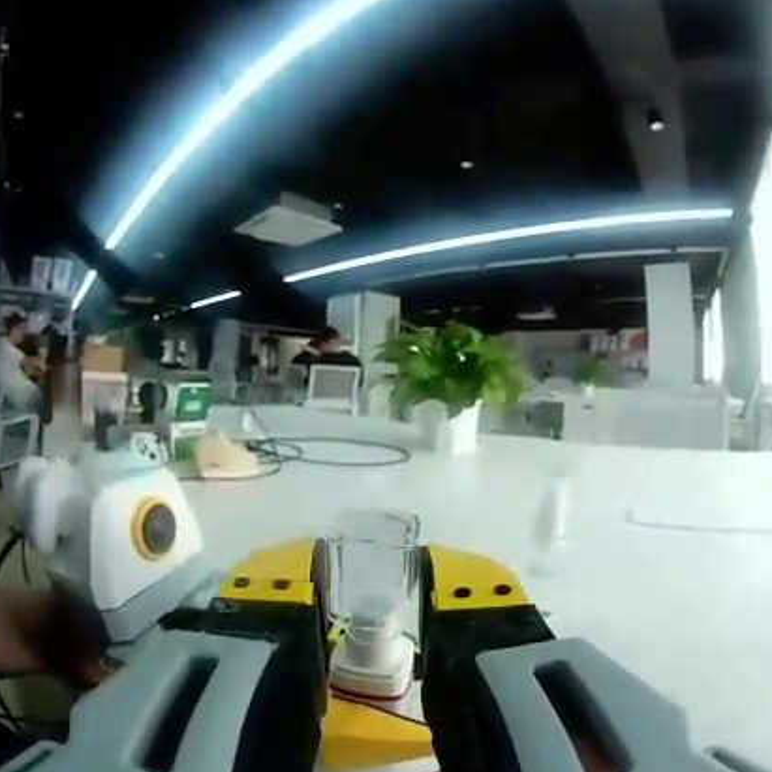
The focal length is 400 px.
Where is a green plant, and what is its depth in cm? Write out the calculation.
Position in the image: (455, 365)
Endpoints: (396, 373), (518, 363)
Apparent span = sqrt((518 - 396)^2 + (373 - 363)^2) = 122 px
Real span: about 28.7 cm
Depth = focal length * real span / apparent span = 400 * 28.7 / 122 = 94.1 cm
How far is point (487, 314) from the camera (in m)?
5.200
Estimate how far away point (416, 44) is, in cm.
175.9
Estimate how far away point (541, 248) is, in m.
4.096
